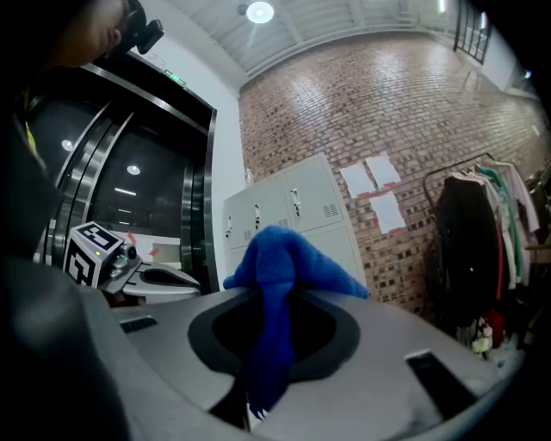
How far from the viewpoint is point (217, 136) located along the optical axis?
1.388 meters

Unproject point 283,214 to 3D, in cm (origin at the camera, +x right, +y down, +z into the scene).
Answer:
(4.5, -1.8, 81.3)

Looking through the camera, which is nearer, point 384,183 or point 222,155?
point 384,183

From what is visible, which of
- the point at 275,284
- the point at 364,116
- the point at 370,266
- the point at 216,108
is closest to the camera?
the point at 275,284

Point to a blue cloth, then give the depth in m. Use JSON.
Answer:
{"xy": [277, 263], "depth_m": 0.089}

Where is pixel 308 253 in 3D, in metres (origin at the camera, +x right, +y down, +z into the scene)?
(0.023, 0.026, 0.091)

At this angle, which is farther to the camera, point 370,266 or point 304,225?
point 370,266

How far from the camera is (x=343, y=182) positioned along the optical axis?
1.058 meters

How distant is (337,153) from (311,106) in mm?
863

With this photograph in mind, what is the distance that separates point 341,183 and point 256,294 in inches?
47.14

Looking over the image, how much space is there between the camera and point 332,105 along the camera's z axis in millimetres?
1203

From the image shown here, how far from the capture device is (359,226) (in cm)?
94.6

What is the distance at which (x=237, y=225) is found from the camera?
993mm

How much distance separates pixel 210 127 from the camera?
4.081 ft

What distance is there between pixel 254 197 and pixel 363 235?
0.905 m

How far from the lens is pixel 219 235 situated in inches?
40.67

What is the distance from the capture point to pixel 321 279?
0.086 meters

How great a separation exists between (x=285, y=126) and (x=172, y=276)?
186.0cm
